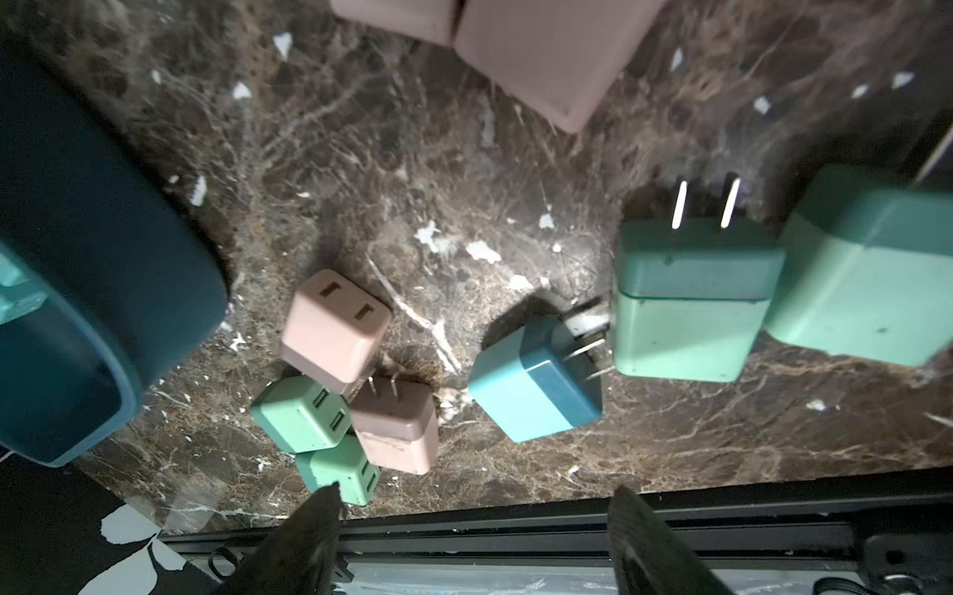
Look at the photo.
The breadth of the pinkish beige plug at (335,325) is about 4.1cm.
